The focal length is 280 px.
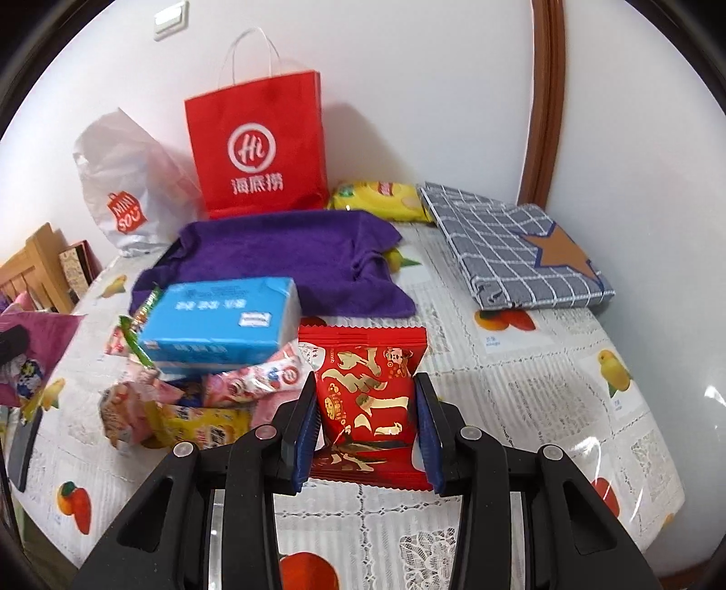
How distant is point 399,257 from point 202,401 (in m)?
0.306

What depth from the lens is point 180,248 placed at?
0.389 metres

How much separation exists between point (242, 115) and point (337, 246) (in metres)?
0.266

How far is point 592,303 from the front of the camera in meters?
0.318

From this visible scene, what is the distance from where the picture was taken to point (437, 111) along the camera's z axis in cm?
44.7

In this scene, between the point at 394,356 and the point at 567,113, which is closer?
the point at 394,356

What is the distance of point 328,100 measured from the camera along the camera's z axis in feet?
1.391

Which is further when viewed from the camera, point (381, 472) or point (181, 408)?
point (181, 408)

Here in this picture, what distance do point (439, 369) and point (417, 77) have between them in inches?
20.76

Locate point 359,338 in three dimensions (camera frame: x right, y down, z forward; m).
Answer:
(-0.004, 0.012, 0.112)

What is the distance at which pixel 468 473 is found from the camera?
0.208ft

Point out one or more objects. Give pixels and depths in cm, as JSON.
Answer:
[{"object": "red snack packet", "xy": [368, 395], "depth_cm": 9.7}, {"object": "blue tissue pack", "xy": [218, 318], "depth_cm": 21.8}, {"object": "desk", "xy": [522, 386], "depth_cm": 23.3}, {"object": "yellow bag", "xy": [381, 200], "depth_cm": 46.4}, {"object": "red paper bag", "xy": [259, 145], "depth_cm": 36.3}]

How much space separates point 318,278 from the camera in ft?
1.130

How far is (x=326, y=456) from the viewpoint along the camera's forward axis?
9.3cm

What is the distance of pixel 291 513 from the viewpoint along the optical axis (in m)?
0.151

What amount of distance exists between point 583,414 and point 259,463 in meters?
0.283

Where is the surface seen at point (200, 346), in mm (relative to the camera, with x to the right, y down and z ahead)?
(-142, 32, 205)

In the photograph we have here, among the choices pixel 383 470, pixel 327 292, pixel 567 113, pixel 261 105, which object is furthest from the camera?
pixel 567 113
